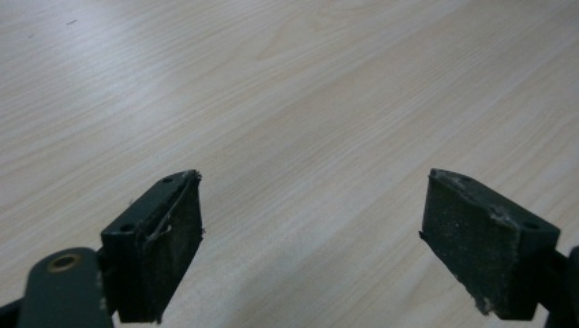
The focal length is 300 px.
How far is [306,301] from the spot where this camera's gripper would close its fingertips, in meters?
0.051

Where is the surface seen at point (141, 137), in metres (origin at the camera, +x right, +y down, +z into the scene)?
(-0.088, -0.016, 0.176)

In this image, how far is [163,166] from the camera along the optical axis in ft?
0.538

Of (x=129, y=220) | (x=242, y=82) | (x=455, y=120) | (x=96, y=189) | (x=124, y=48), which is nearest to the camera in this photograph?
(x=129, y=220)

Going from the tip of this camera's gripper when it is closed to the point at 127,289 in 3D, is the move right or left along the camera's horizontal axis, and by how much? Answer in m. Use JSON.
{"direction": "left", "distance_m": 0.046}

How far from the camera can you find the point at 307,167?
162 mm

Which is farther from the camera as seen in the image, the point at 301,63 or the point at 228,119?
the point at 301,63

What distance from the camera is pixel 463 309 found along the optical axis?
0.122 metres

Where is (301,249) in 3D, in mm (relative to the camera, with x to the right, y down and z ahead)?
(5, 39, 137)

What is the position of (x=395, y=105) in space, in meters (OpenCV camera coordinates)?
(0.067, -0.037, 0.188)

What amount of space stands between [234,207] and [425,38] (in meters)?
0.195

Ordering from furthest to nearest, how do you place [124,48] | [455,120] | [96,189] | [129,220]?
[124,48] > [455,120] > [96,189] > [129,220]

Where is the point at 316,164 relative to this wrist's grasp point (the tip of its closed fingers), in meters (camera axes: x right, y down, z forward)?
(0.005, -0.007, 0.049)

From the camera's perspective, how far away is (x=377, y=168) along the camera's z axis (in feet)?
0.528

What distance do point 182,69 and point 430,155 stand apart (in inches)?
6.85

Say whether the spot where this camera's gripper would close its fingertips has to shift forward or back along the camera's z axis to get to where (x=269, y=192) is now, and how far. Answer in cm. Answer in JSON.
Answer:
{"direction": "forward", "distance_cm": 4.0}

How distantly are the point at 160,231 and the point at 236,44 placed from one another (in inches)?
7.50

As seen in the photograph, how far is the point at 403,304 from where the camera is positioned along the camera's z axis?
0.403 ft

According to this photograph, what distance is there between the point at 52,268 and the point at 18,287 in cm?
8.5

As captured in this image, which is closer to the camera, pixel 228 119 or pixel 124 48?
pixel 228 119

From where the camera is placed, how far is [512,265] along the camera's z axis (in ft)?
0.206

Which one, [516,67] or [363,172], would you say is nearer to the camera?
[363,172]

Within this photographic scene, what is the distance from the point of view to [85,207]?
15.0 cm

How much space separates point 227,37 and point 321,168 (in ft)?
0.463

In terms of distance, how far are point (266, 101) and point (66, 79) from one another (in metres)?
0.144

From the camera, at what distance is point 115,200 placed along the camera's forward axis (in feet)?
0.500

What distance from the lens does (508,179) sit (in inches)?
6.15
